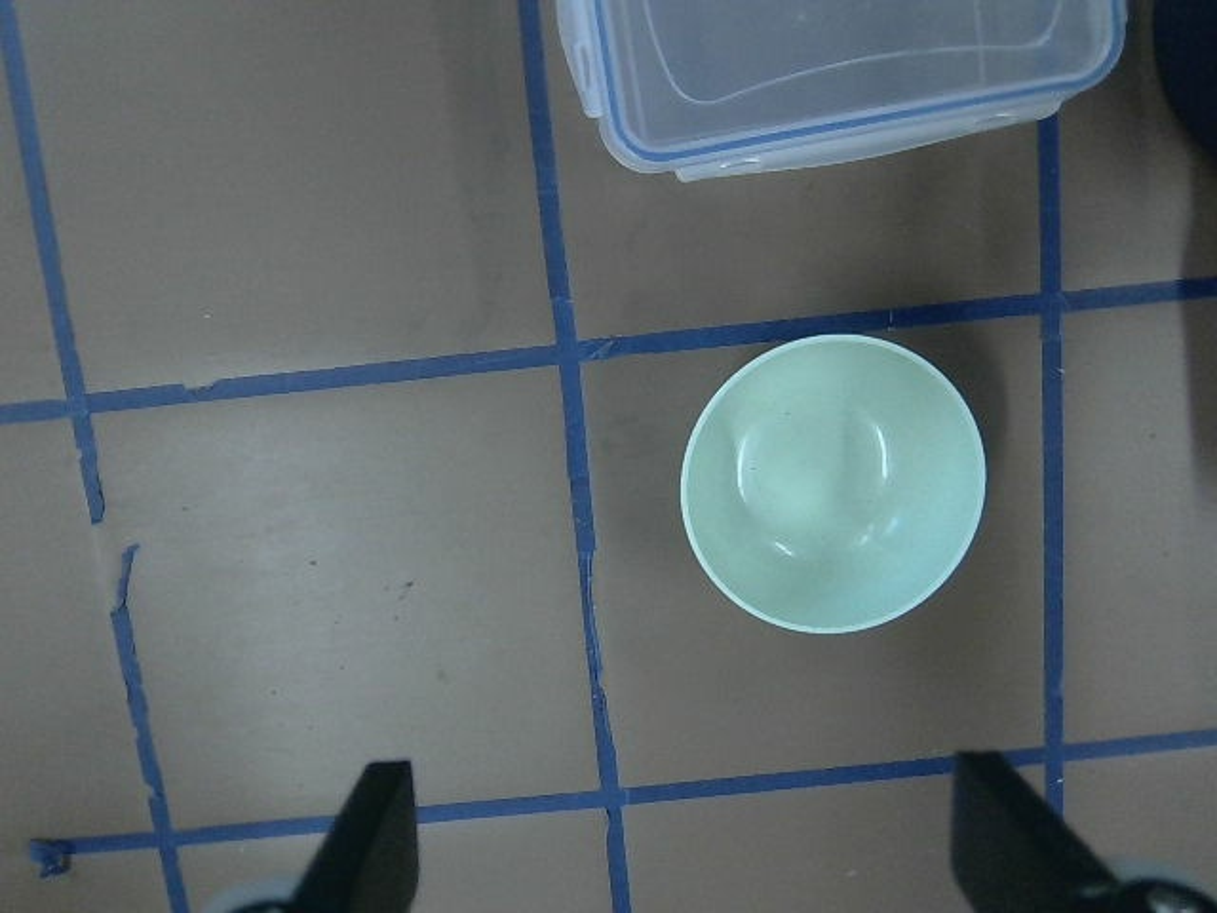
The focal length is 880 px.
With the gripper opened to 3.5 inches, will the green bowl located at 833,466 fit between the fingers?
No
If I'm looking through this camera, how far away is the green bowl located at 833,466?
44.2 centimeters.
